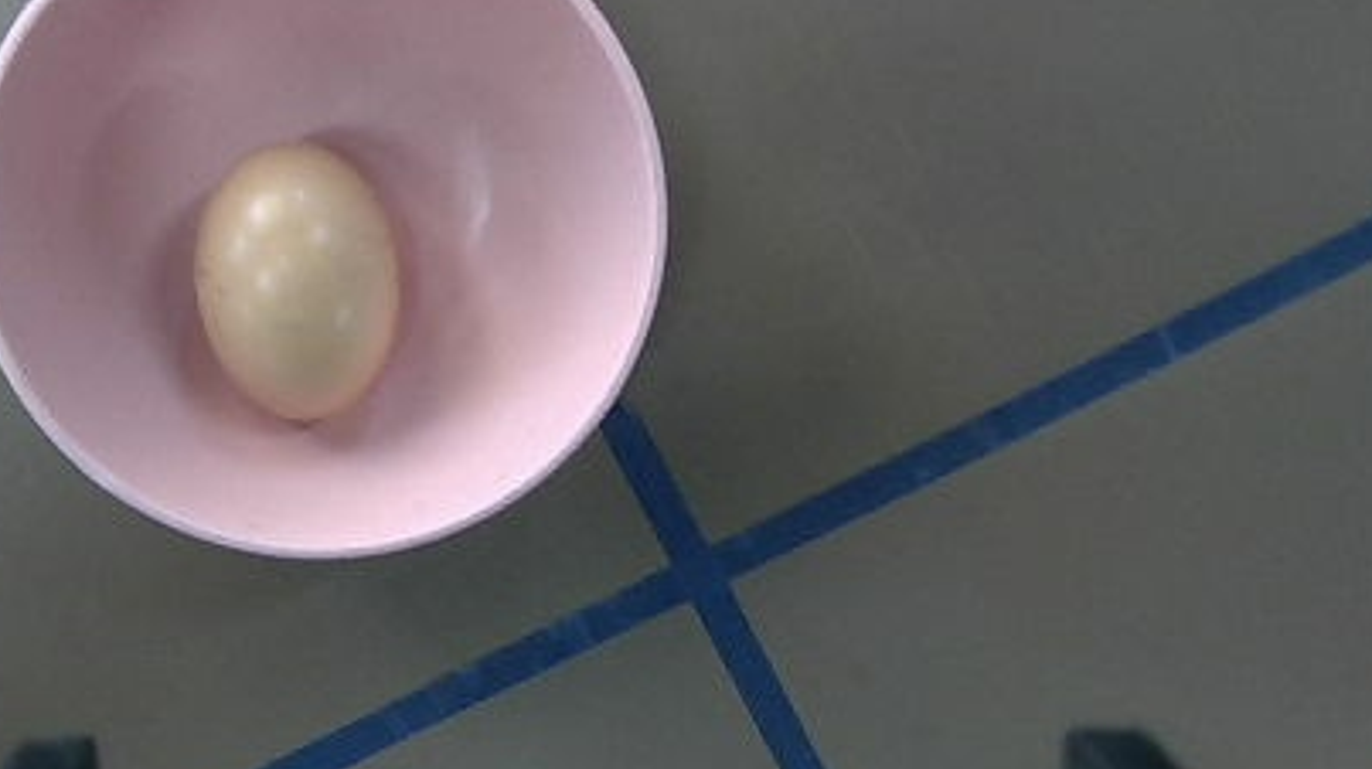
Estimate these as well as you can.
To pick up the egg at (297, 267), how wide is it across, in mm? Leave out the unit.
42
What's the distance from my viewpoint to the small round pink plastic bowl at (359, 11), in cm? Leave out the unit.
34
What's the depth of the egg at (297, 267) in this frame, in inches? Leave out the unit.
13
